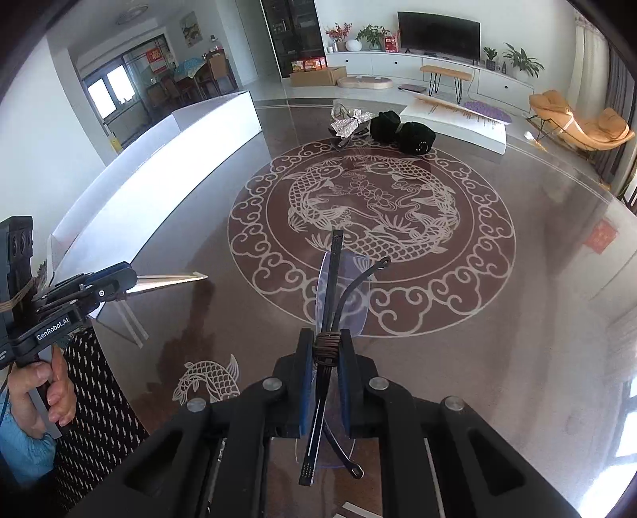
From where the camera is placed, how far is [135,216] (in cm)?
28.9

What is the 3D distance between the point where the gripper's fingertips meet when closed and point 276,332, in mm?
92

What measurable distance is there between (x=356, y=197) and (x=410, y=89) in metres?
2.532

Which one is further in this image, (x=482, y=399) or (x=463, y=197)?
(x=463, y=197)

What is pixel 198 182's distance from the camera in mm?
379

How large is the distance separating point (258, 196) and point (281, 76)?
355.8cm

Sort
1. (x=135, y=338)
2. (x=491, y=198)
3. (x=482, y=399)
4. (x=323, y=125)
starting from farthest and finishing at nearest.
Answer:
1. (x=323, y=125)
2. (x=491, y=198)
3. (x=135, y=338)
4. (x=482, y=399)

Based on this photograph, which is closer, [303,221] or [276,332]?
[276,332]

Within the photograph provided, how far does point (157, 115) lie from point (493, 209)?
5.754 meters

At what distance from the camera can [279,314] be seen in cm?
21.9

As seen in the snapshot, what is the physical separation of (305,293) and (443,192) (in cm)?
21.2

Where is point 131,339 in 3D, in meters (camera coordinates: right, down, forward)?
(-0.236, 0.080, 0.230)

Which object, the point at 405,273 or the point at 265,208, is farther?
the point at 265,208

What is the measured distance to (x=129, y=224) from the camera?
0.931 feet

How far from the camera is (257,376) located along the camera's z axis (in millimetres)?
190

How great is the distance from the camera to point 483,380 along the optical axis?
0.154 meters

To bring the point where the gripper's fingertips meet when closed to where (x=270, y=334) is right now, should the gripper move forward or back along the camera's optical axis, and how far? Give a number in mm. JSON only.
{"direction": "forward", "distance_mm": 80}

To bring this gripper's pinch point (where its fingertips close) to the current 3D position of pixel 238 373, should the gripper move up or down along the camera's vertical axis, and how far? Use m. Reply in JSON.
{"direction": "down", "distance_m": 0.050}

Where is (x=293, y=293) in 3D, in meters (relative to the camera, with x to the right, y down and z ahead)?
(-0.026, 0.018, 0.228)

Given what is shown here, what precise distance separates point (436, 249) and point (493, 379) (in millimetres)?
138

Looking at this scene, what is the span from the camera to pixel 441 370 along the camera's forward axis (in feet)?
0.549

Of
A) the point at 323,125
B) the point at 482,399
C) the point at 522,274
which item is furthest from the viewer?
the point at 323,125

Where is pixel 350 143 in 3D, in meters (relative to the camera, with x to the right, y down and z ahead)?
(0.048, -0.218, 0.366)

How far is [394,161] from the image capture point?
321mm

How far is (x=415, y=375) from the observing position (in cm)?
17.0

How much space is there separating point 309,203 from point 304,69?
3095 millimetres

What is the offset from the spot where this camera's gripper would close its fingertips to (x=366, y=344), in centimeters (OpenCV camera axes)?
(3.5, 2.0, 6.2)
